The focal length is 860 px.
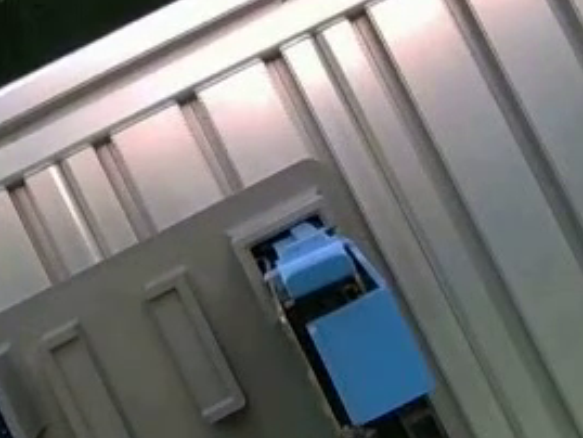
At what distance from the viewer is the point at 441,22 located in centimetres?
35.5

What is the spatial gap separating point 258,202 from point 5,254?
0.11 meters

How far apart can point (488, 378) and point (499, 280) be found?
0.131 ft

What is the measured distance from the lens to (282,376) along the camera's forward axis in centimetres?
34.9

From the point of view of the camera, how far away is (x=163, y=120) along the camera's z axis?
0.35m

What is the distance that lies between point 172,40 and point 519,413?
0.21 meters

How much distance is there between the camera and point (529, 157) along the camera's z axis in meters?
0.36

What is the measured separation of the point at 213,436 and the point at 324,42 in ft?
0.54

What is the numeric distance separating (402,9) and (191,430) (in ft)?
0.63

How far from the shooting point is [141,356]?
0.35 metres

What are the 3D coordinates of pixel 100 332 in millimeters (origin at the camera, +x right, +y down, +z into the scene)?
(-76, 45, 345)

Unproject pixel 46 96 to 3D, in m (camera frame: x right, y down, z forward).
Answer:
(-0.101, -0.051, 0.348)

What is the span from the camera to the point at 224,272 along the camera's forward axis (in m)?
0.35

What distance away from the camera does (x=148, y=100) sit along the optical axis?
351 millimetres

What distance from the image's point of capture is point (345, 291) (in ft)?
0.69

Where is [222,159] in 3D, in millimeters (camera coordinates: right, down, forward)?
(-29, -25, 356)

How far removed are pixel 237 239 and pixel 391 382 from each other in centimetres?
12.5

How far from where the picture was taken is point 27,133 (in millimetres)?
356
